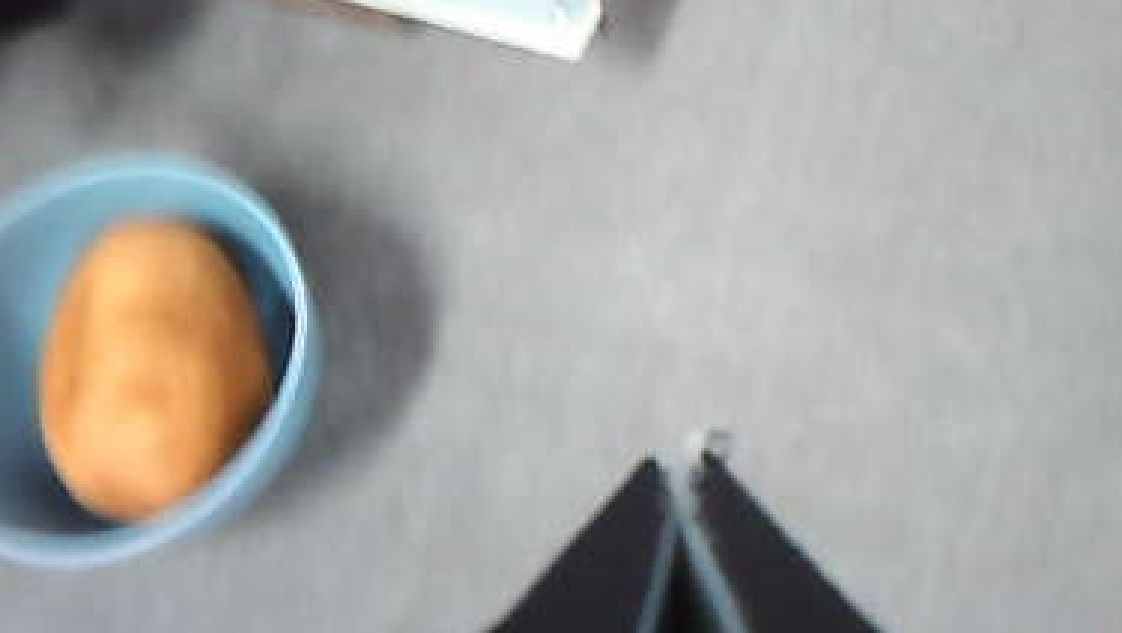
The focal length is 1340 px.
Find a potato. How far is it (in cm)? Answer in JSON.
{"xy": [159, 383], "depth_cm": 38.8}
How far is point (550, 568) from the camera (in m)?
0.104
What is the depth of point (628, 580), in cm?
10.2
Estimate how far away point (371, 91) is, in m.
0.484
